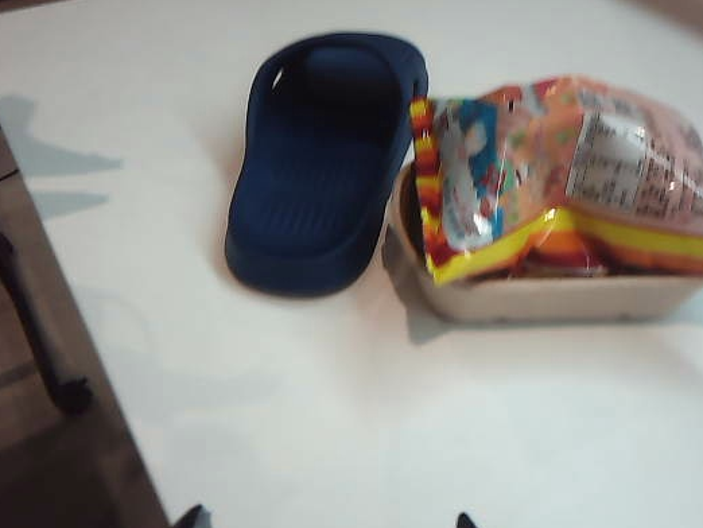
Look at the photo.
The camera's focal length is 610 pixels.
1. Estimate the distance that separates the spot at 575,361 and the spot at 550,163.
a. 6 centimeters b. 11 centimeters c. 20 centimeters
b
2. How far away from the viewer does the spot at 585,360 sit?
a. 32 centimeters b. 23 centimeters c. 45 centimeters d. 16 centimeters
a
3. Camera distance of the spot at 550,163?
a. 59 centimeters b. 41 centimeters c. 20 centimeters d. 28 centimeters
d
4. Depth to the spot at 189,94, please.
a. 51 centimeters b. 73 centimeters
a
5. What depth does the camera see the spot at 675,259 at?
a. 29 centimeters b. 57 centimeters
a
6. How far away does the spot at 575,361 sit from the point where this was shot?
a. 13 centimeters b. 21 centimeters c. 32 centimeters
c
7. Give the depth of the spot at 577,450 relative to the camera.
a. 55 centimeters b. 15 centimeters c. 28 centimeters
c
